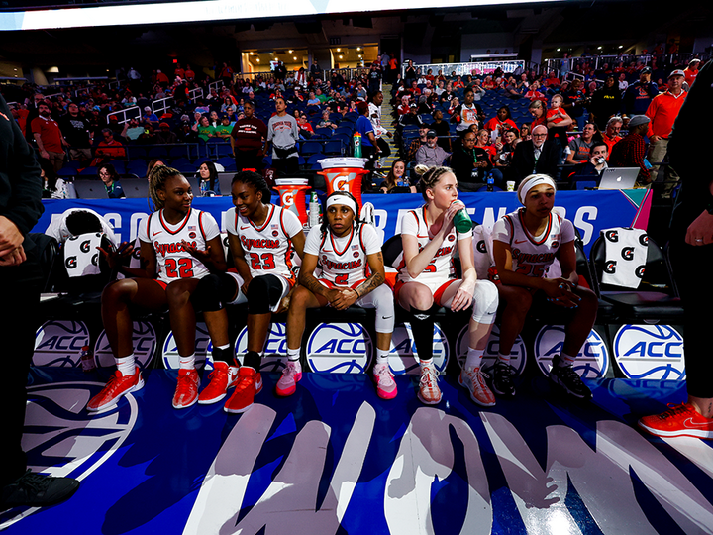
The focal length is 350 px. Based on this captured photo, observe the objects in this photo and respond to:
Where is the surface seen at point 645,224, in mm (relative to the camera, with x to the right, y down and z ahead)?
(3221, -482, 3946)

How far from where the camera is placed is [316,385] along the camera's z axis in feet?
8.61

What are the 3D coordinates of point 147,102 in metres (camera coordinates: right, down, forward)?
(-8.38, -6.60, 14.02)

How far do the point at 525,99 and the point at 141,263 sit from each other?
1453cm

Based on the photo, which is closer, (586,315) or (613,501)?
(613,501)

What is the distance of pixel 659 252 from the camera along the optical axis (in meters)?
3.09

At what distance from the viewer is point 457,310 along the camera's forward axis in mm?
2365

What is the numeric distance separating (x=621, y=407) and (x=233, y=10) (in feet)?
45.8

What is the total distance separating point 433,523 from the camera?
1529 mm

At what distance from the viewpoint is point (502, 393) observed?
2.45 meters

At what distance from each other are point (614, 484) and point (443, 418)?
87cm

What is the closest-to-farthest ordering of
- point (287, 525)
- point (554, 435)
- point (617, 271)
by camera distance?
point (287, 525)
point (554, 435)
point (617, 271)

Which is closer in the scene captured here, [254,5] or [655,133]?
[655,133]

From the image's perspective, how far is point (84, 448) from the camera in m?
2.01

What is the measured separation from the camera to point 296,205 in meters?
4.27

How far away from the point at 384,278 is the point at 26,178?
6.69 ft

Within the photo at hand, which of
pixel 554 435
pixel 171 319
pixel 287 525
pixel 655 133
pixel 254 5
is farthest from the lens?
pixel 254 5

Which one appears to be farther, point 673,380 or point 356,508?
point 673,380

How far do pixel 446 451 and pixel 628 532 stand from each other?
80cm

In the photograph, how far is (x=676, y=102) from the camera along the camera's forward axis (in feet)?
18.4

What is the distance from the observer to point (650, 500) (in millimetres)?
1639

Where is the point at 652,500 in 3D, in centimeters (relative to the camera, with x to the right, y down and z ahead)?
(137, 108, 164)

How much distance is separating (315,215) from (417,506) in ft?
10.0
